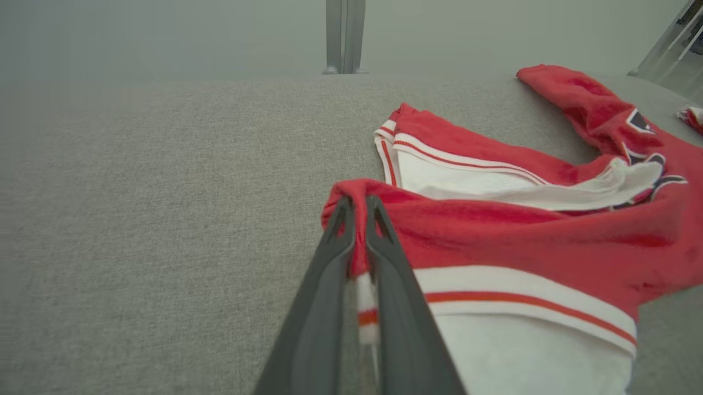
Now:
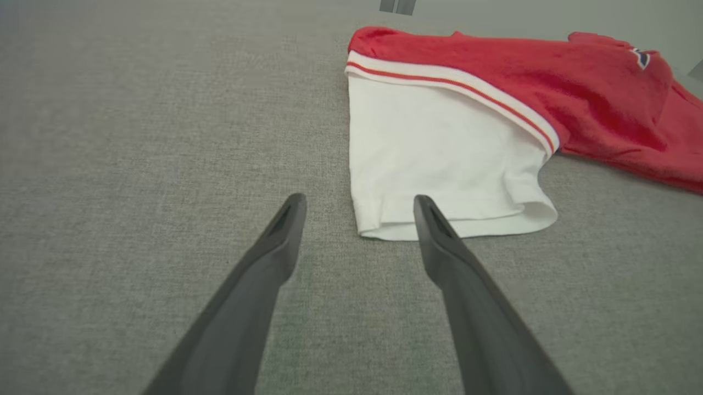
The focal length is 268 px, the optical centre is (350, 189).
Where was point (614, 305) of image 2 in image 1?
out of view
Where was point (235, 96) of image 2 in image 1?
[128, 266]
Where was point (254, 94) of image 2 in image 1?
[153, 258]
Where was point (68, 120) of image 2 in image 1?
out of view
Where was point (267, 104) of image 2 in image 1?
[169, 272]
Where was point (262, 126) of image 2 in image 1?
[160, 314]
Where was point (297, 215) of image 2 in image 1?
moved
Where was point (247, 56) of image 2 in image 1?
[150, 193]
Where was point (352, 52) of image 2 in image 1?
moved
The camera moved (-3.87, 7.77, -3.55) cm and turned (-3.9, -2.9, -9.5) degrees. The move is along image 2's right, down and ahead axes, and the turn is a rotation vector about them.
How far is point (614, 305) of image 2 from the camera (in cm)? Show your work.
Same point in image 1: out of view, so can't triangulate
Depth by eye ~ 14.0 cm
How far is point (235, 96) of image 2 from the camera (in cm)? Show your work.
Same point in image 1: (128, 266)
Lens distortion: too large to triangulate
Depth by eye ~ 18.6 cm
